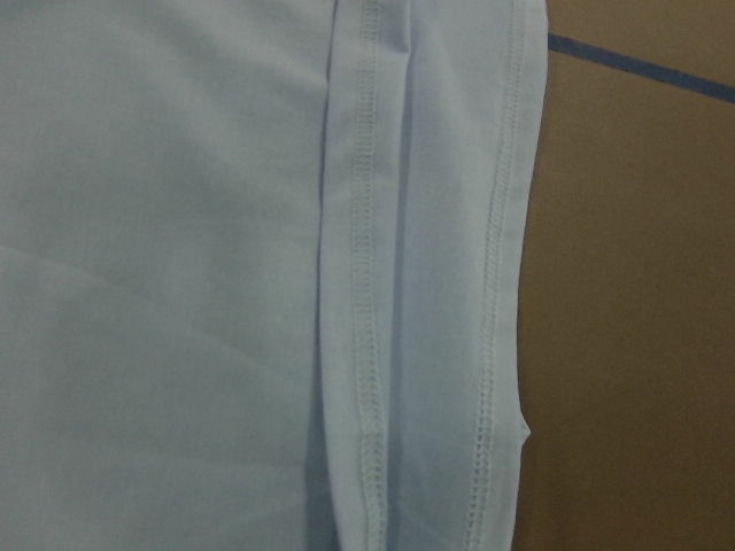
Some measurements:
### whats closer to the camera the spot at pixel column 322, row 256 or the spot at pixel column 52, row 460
the spot at pixel column 52, row 460

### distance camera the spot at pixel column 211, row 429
about 17.4 centimetres

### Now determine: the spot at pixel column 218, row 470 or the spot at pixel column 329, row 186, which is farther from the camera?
the spot at pixel column 329, row 186

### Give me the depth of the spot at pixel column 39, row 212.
about 18.8 centimetres

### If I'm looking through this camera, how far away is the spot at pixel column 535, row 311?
about 21.0 centimetres

